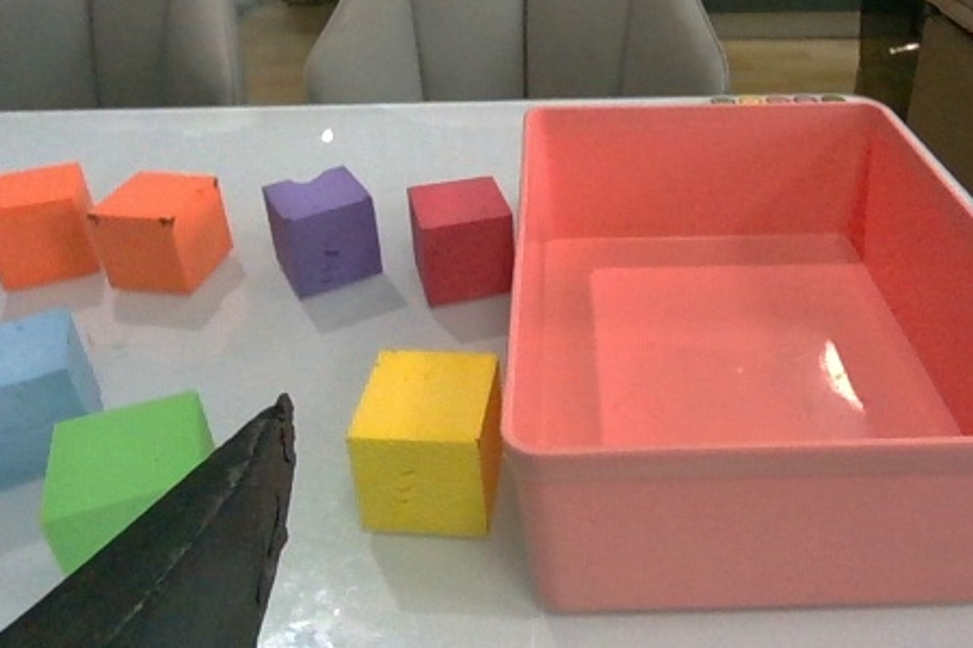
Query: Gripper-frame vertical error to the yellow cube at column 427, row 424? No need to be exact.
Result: Down by 0.20 m
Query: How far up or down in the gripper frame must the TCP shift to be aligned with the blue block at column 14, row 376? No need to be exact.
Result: Down by 0.20 m
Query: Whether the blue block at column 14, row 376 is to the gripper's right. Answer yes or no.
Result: No
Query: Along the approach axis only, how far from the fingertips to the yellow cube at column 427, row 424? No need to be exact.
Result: ~0.21 m
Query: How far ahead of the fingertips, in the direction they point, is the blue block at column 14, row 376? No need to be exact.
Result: ~0.25 m
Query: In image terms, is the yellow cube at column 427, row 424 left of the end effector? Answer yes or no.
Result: Yes
